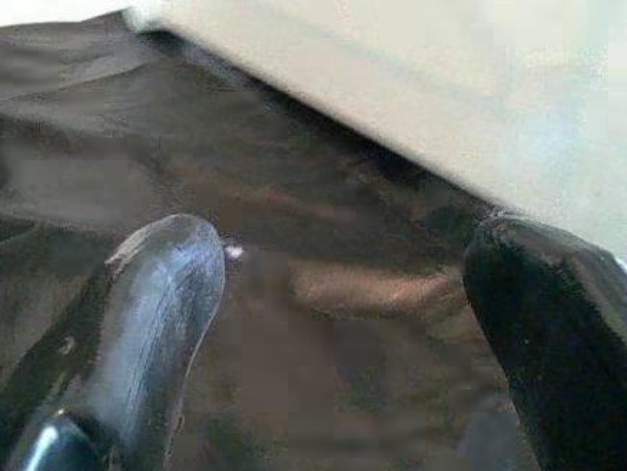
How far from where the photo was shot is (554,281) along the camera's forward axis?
7.5 centimetres

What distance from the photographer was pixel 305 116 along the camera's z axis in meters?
0.439

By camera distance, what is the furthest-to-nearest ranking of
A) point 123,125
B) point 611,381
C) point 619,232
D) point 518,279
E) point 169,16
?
point 169,16, point 123,125, point 619,232, point 518,279, point 611,381

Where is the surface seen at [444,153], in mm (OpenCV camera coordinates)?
(76, -47, 336)

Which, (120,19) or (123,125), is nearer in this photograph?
(123,125)

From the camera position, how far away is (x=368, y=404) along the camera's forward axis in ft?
0.736

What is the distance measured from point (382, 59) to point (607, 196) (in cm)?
14.9

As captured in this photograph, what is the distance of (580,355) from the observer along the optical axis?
69 mm

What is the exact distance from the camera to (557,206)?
0.292 m

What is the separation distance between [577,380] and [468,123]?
10.39 inches

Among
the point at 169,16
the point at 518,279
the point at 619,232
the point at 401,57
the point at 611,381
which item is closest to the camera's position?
the point at 611,381

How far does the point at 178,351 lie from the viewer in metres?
0.077

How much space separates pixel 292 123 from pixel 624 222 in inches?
9.31

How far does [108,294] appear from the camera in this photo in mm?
70

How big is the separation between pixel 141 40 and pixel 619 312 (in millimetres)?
571

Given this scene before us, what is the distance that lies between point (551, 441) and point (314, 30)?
13.77 inches

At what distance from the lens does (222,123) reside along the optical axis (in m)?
0.427

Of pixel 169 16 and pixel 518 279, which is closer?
pixel 518 279

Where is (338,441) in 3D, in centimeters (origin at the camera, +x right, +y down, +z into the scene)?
(0.9, 7.3, 20.9)

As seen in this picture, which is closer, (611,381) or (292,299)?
(611,381)

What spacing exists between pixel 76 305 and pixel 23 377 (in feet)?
0.037

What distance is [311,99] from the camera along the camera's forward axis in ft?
1.336

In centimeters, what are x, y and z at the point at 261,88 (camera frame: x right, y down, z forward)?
(-4.3, -12.4, 48.1)
